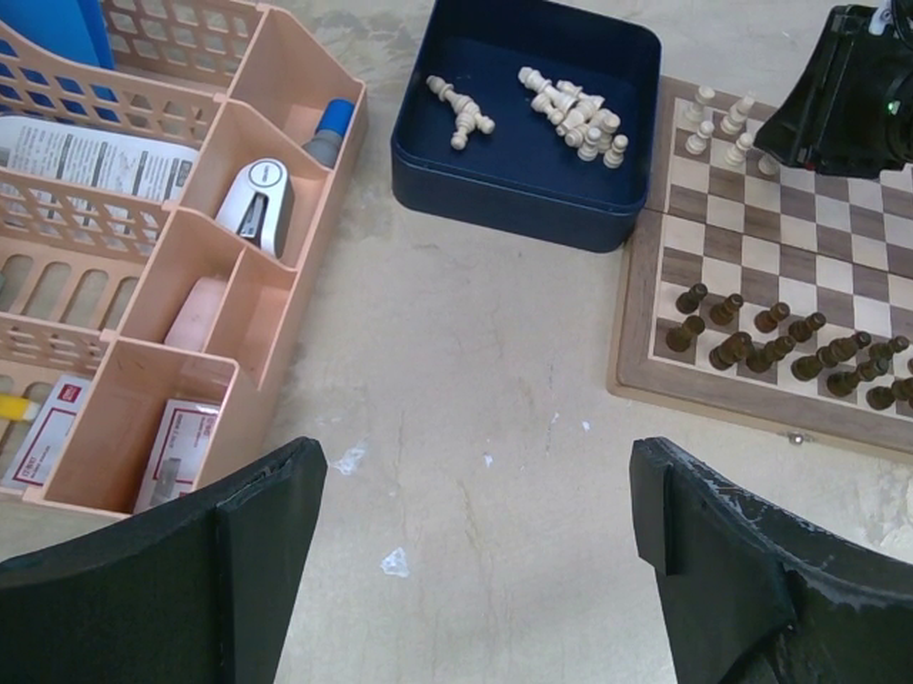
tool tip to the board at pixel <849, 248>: 0.444 m
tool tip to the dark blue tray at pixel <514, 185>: 0.303 m
